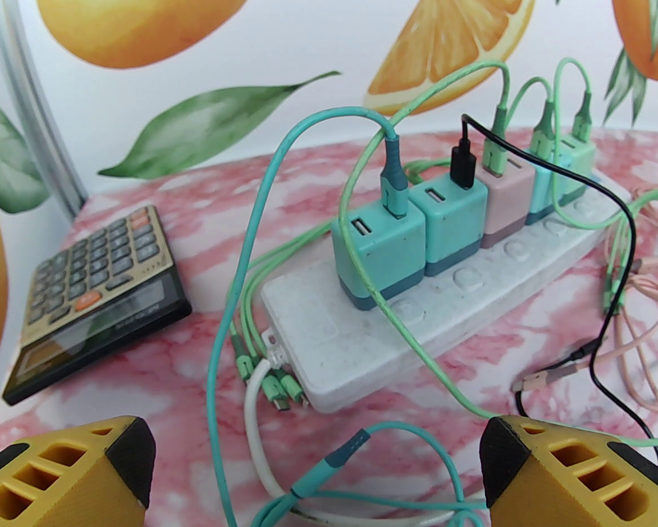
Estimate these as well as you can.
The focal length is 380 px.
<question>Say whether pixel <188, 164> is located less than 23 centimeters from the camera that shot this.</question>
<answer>nope</answer>
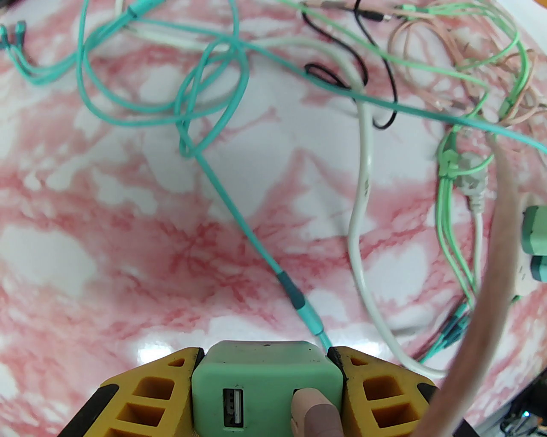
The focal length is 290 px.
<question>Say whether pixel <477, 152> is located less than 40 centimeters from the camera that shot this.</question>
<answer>yep</answer>
